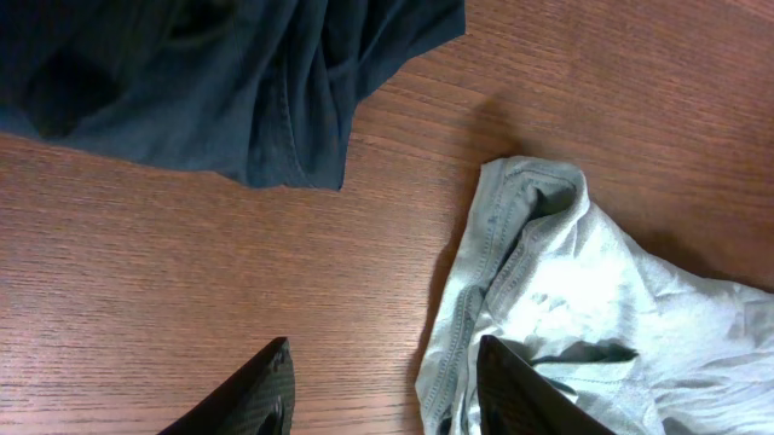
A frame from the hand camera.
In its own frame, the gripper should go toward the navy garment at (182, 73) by 59 mm left and 60 mm up.
